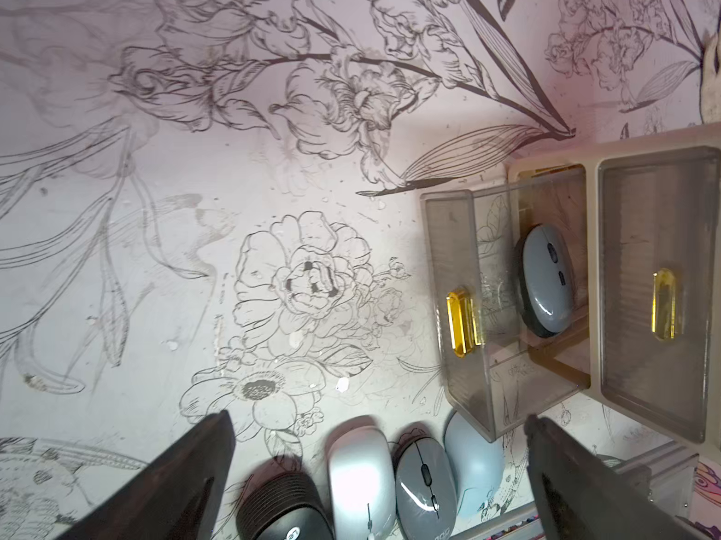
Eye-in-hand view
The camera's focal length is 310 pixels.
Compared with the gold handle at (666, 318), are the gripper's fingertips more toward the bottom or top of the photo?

bottom

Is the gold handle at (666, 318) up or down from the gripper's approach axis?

down

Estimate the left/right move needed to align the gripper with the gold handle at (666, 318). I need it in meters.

right by 0.200

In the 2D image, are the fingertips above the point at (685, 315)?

no

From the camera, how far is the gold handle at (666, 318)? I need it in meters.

0.216

